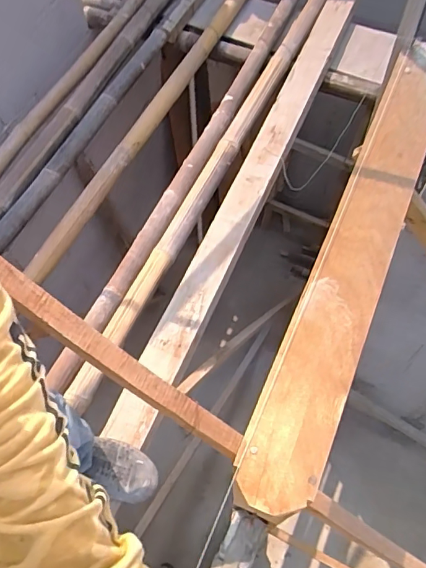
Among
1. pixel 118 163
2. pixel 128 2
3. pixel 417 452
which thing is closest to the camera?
pixel 118 163

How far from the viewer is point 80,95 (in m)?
1.56

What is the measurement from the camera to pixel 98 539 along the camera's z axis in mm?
267

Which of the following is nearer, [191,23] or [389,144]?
[389,144]

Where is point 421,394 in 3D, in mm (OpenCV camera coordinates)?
(904, 481, 2048)

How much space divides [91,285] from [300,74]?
4.964ft

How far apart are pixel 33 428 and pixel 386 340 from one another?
1767mm

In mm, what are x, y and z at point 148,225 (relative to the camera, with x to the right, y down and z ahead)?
(-179, -161, 1297)

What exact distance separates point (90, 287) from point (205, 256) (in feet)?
4.54

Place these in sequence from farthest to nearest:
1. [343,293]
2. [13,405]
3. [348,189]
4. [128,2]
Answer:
[128,2], [348,189], [343,293], [13,405]

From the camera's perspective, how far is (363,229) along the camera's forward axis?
74.6cm

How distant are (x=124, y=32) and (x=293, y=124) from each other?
2.644ft

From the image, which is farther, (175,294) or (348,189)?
(175,294)

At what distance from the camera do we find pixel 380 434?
2.43 metres

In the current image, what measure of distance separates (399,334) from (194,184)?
0.96m

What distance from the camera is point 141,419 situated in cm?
104.3

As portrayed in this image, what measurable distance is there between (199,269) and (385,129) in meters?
0.56

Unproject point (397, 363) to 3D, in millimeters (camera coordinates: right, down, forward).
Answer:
(748, 323, 1925)

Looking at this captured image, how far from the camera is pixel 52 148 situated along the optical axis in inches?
58.46

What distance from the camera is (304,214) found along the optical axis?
2.81 metres

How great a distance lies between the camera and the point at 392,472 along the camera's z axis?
240.4 cm

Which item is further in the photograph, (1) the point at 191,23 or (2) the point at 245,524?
(1) the point at 191,23

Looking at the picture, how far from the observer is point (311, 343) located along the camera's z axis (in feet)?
2.15
